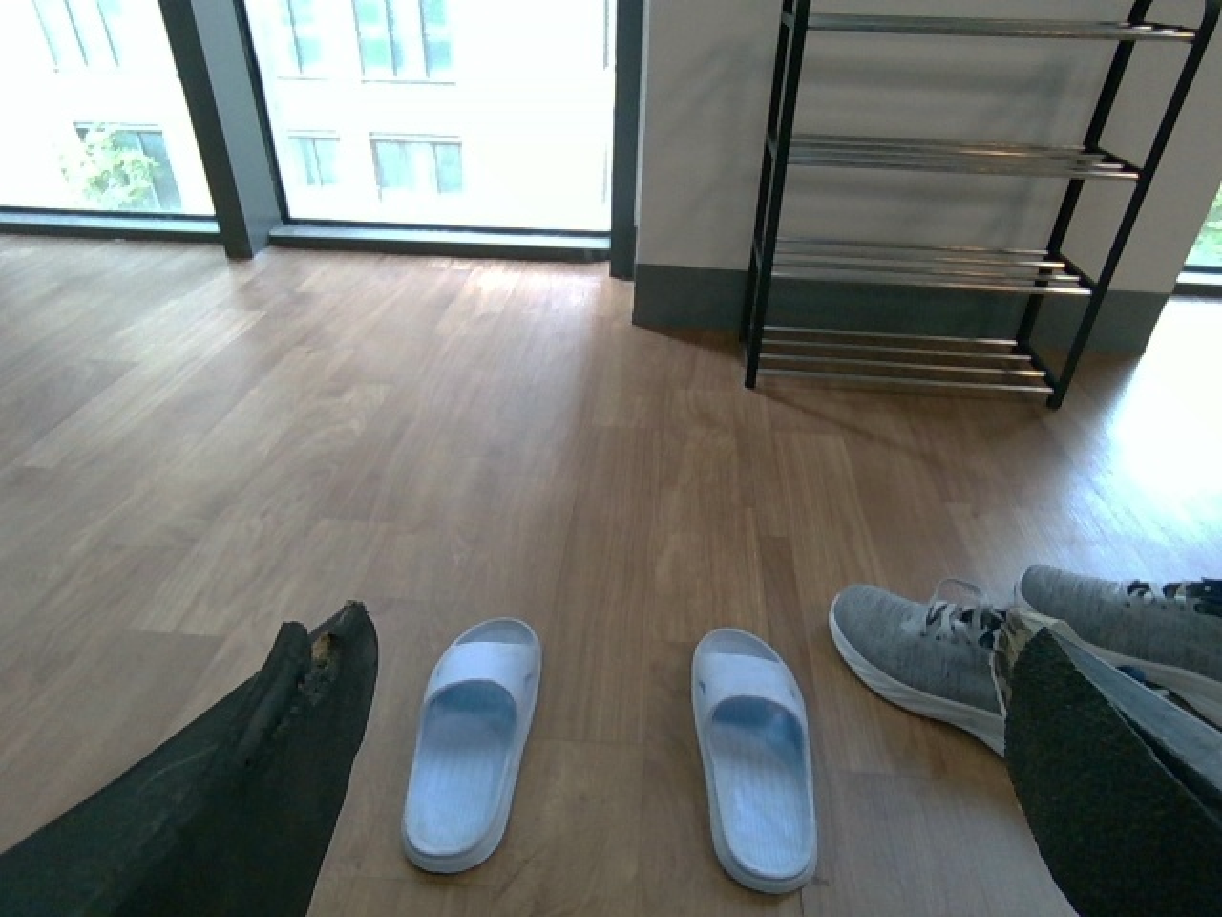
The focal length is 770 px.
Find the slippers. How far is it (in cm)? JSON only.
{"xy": [472, 734], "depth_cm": 64.6}
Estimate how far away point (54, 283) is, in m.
1.657
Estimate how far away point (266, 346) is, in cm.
135.4
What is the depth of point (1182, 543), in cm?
88.4
